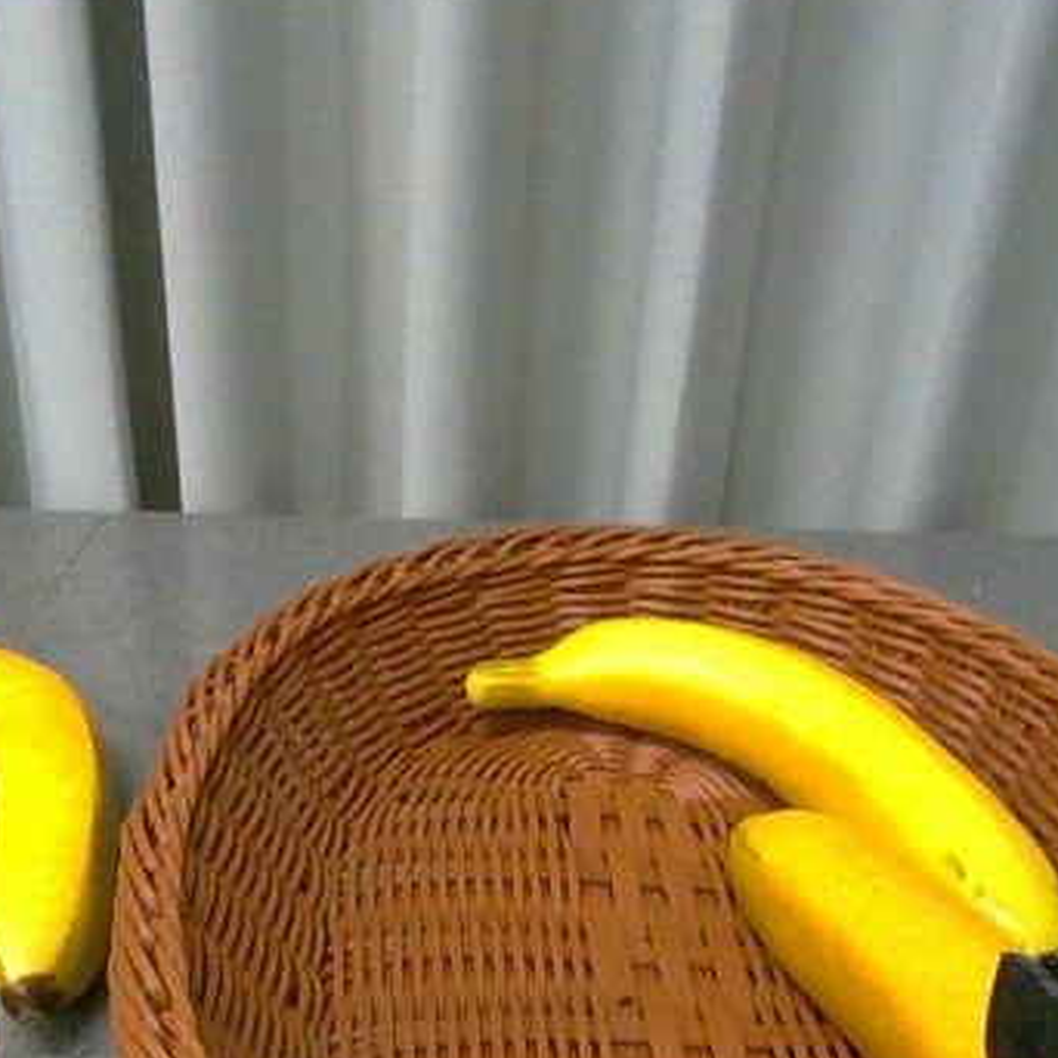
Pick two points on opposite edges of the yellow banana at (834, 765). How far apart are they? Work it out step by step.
Real span ≈ 15.8 cm
Edges: (557, 642), (1044, 858)
Span in pixels = √((1044 - 557)² + (858 - 642)²) = 533 px
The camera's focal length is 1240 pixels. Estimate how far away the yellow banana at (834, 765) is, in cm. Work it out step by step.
Distance = focal length × real span / span in pixels = 1240 × 15.8 / 533 = 36.8 cm
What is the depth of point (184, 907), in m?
0.264
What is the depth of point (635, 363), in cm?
61.9
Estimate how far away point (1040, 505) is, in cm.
63.7
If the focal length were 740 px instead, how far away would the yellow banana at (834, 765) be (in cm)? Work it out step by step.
Distance = focal length × real span / span in pixels = 740 × 15.8 / 533 = 21.9 cm
